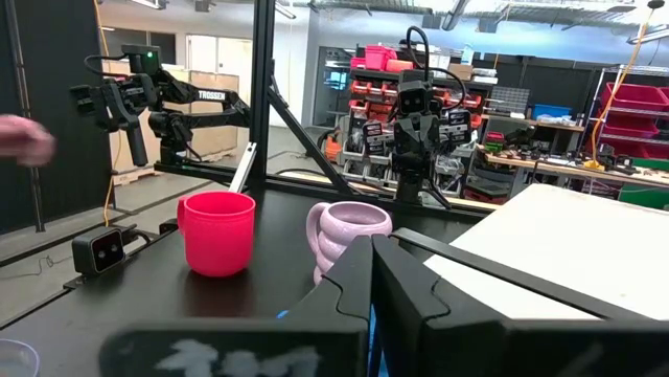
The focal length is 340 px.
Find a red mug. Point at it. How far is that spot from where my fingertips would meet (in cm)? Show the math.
Where the fingertips would meet: pixel (367, 246), depth ≈ 10.9 cm
Red mug: pixel (218, 230), depth ≈ 40.1 cm
Forward = object depth - fingertip depth = 40.1 - 10.9 = 29.2 cm
Right of the fingertips ≈ -14.9 cm
Down from the fingertips ≈ 3.1 cm
Distance = √(forward² + right² + down²) = √(29.2² + (-14.9)² + 3.1²) = 32.9 cm
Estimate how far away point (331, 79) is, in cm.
472.6
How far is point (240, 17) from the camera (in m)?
4.407
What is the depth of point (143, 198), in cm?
279.7
